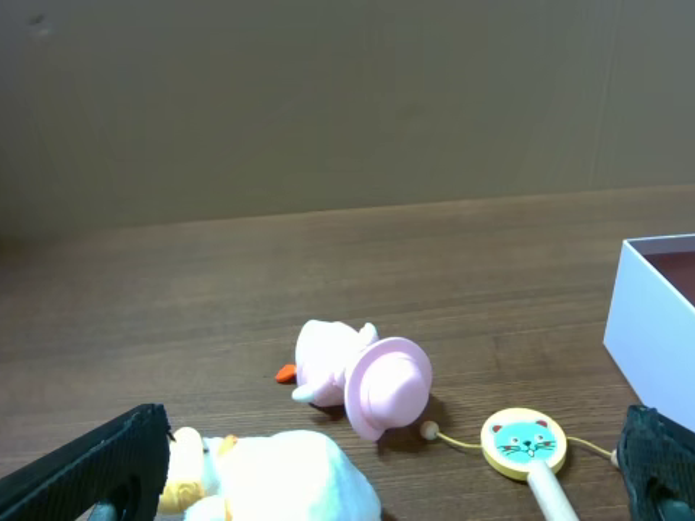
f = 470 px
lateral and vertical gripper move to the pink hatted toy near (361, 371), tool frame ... left: 21 millimetres, down: 110 millimetres
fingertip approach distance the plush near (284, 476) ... 75 millimetres
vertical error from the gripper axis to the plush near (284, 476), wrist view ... down: 107 millimetres
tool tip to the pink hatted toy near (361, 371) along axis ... 152 millimetres
